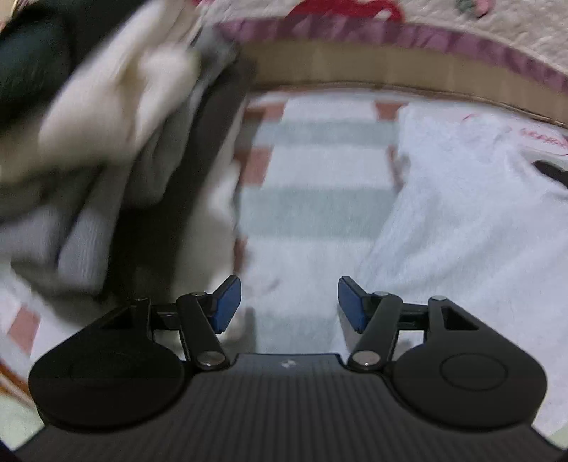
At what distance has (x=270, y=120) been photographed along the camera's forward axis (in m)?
0.356

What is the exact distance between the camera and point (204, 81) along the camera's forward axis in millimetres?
211

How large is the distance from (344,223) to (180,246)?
0.449 ft

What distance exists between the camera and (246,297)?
195mm

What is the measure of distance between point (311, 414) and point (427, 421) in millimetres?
25

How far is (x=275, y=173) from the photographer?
0.920 feet

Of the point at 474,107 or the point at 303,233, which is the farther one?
the point at 474,107

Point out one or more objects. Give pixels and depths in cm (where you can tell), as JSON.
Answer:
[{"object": "checked mat", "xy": [320, 167], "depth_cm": 28.1}, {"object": "pale grey garment", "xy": [462, 220], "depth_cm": 21.4}, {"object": "purple band", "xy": [408, 39]}]

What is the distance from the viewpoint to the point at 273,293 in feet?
0.642

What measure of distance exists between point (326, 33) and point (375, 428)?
45.5 cm

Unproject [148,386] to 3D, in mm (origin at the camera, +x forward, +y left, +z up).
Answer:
(47, 33, -38)

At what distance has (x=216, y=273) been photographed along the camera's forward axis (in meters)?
0.187

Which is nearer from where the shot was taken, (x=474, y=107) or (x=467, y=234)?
(x=467, y=234)

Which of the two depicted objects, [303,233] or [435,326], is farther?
[303,233]

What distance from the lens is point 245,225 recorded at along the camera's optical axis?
0.241m

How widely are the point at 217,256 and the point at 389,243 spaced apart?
13.9 centimetres

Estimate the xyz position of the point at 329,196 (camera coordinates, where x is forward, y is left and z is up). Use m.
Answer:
(0.252, -0.038, 0.024)

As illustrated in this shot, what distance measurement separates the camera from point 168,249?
0.532 ft
